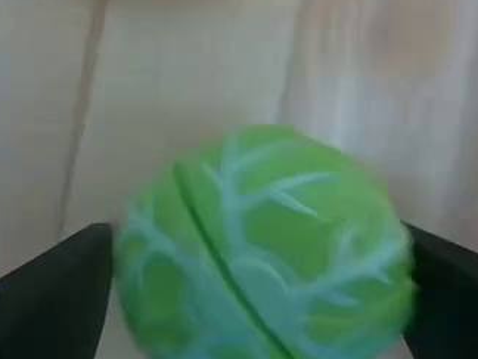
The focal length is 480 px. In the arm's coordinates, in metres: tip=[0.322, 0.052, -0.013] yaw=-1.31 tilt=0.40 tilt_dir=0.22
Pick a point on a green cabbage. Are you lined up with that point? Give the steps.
Green cabbage: pixel (266, 268)
Where the gripper would land: (247, 238)
Error right in the image: about -0.001 m
Error up in the image: about 0.000 m
Image right, in the arm's axes = (cos(yaw), sin(yaw)) = (cos(-1.31), sin(-1.31)) = (0.258, -0.966)
Image up, in the arm's axes = (-sin(yaw), cos(yaw)) = (0.966, 0.258)
Move = error right * image right + error up * image up = -0.001 * (0.258, -0.966) + 0.000 * (0.966, 0.258) = (0.000, 0.001) m
Target = tip + move = (0.322, 0.052) + (0.000, 0.001) = (0.322, 0.053) m
Length of the move = sqrt(0.000^2 + 0.001^2) = 0.001 m
Lined up (within 0.02 m)? 0.001 < 0.02, so yes
